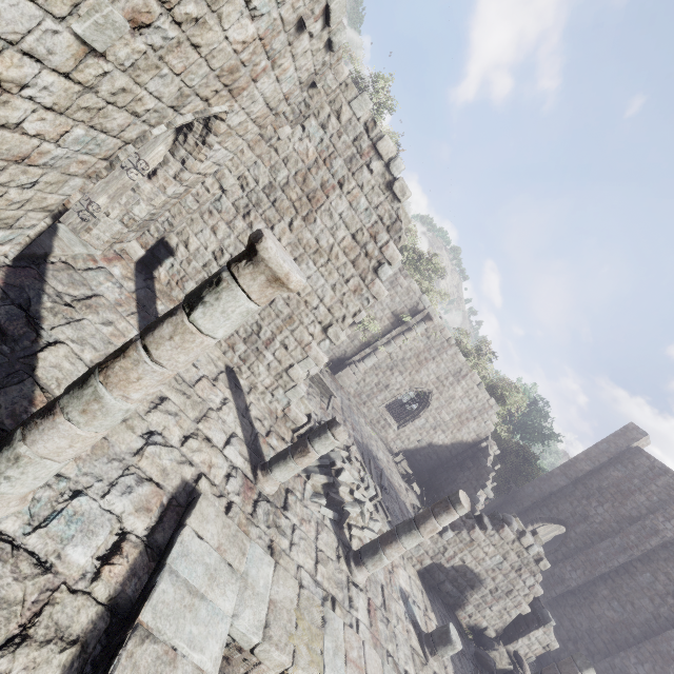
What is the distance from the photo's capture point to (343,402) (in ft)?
58.7

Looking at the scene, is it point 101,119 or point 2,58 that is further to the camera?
point 101,119

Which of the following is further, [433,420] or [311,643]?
[433,420]

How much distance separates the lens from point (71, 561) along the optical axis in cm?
371

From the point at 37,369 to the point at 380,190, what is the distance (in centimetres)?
784

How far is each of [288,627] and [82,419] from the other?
4.62m

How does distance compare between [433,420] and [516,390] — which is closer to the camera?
[433,420]

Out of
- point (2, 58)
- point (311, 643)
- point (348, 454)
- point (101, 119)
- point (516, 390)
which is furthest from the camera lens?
point (516, 390)

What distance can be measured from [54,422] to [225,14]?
16.9 ft

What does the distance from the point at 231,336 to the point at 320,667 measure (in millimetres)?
7250

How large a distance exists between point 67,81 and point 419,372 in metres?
19.2

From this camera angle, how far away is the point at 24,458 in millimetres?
3150

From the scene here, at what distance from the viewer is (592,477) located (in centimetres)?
2328

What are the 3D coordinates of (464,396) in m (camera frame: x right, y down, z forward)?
(7.94, 3.69, 20.91)

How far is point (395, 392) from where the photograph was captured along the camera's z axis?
67.9 feet

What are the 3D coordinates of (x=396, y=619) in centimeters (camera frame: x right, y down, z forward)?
(155, 737, 879)

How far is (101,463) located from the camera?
185 inches

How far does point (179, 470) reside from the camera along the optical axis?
5.76 m

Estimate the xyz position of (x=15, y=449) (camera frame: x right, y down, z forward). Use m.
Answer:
(-2.99, 1.04, 3.13)

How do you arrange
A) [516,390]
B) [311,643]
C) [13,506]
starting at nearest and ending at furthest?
[13,506]
[311,643]
[516,390]

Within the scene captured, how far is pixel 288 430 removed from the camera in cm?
1030

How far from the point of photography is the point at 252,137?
7.86m

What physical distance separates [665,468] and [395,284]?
2103 centimetres
